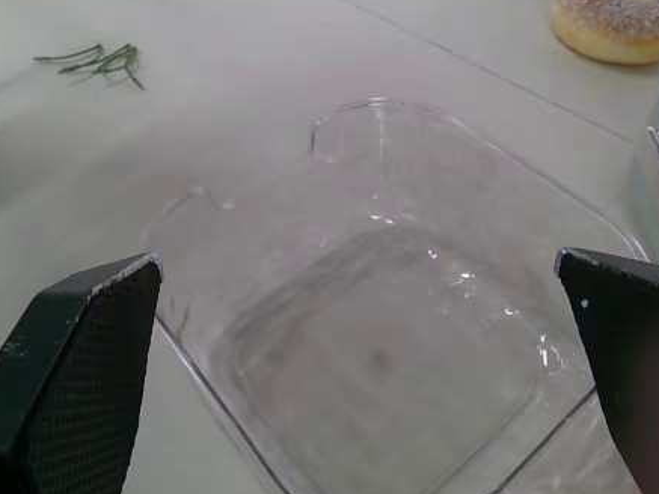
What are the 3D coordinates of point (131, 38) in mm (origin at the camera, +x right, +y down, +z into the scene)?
(-150, -158, 435)

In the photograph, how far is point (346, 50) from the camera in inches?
16.60

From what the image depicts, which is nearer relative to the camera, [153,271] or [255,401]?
[153,271]

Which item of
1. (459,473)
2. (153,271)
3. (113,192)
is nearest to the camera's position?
(153,271)

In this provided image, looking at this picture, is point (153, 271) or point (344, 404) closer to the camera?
point (153, 271)

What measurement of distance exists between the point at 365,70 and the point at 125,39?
18.4 cm

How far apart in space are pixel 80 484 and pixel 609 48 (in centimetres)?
40.4

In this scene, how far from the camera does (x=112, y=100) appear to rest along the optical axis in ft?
1.282

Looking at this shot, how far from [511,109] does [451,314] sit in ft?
0.531

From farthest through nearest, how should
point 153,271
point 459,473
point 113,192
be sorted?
point 113,192 > point 459,473 > point 153,271

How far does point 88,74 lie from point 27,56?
0.058 meters

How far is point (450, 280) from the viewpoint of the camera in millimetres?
290

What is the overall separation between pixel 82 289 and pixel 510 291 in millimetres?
240

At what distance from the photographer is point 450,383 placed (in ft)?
0.849

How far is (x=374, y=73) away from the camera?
15.91 inches

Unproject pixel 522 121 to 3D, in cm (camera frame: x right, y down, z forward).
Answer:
(11.9, -7.8, 36.5)

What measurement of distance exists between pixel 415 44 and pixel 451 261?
0.648 ft

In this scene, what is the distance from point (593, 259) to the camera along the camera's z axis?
9.4 cm

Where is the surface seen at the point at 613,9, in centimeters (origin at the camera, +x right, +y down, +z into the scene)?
(18.0, -15.1, 37.2)

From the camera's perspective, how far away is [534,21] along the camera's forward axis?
0.429 m

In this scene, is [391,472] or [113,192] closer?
[391,472]

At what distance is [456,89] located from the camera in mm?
390

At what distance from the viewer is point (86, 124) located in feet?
1.234
